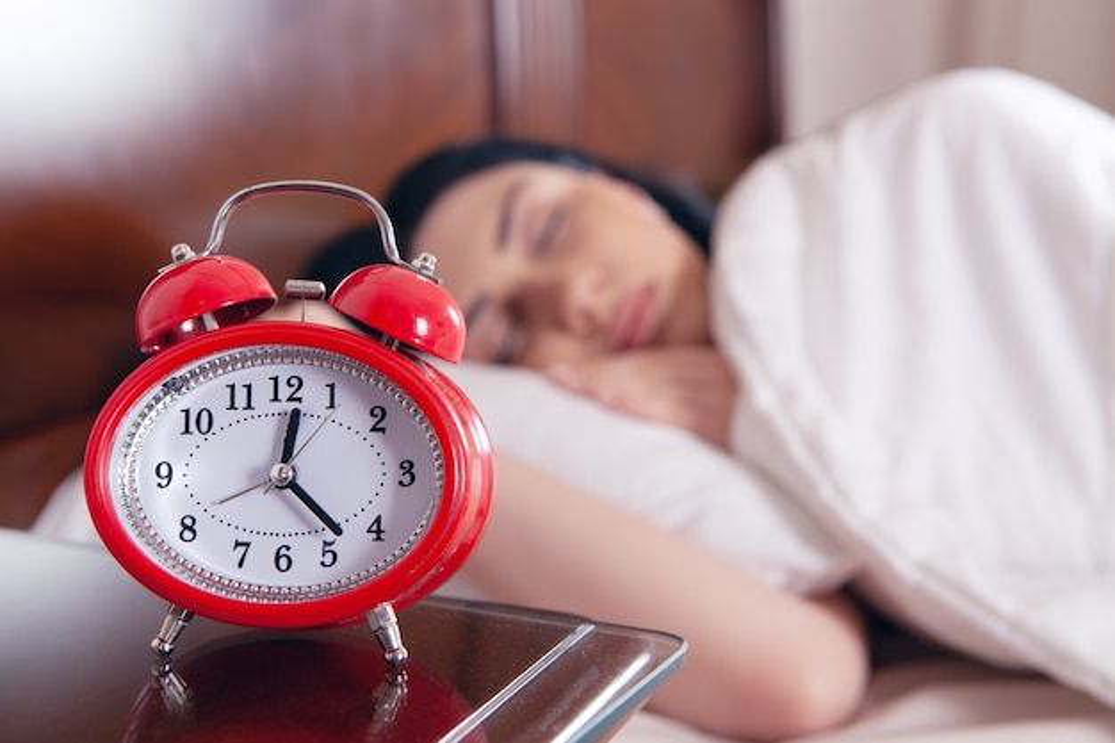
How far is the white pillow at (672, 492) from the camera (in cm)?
94.5
